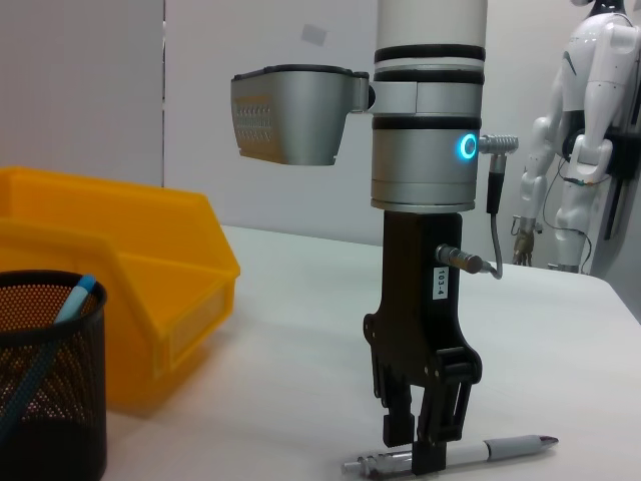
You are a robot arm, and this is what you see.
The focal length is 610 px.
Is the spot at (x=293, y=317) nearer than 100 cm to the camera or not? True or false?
True
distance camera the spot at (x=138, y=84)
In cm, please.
Approximately 76.8 cm
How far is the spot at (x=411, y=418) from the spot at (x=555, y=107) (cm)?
Approximately 200.7 cm
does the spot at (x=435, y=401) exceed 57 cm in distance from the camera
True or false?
False
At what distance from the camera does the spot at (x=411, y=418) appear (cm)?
Approximately 35.4 cm
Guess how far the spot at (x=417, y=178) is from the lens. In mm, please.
Approximately 288 mm
